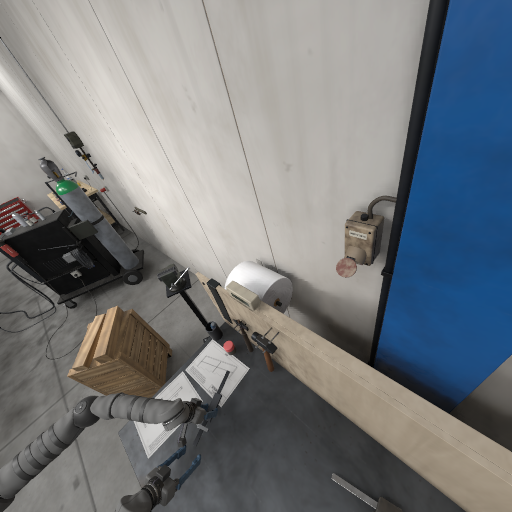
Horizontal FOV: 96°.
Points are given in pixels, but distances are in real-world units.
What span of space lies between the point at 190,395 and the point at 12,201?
6267mm

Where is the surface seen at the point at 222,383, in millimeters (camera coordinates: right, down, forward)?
(-158, 601, 1086)

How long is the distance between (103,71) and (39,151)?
17.726ft

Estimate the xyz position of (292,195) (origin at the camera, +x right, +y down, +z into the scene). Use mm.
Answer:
(150, -248, 946)

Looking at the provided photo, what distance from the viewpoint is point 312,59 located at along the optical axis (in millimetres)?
591

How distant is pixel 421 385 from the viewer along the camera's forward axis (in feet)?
2.476

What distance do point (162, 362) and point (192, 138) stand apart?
1.886 meters

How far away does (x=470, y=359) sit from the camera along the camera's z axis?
0.550 metres

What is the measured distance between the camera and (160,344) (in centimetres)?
215.6

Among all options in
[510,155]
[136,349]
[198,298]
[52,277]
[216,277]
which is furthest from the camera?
[52,277]

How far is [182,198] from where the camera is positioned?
1.747m

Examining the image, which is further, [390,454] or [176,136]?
[176,136]

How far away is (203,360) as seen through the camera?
1.263 metres

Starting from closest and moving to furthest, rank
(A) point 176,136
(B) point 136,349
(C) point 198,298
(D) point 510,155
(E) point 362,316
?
(D) point 510,155 → (E) point 362,316 → (A) point 176,136 → (B) point 136,349 → (C) point 198,298

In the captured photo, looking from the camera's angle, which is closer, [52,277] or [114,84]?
[114,84]

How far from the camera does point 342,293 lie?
1140 mm

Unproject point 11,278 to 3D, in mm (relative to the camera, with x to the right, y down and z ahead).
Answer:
(-4651, 428, 4381)

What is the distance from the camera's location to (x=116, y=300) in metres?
3.136

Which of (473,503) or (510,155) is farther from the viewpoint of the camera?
(473,503)

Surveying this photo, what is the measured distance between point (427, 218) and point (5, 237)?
12.538 feet

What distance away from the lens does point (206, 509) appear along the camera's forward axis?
2.744 ft

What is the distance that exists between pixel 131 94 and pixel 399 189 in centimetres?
147.2

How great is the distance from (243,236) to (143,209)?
1.877 m
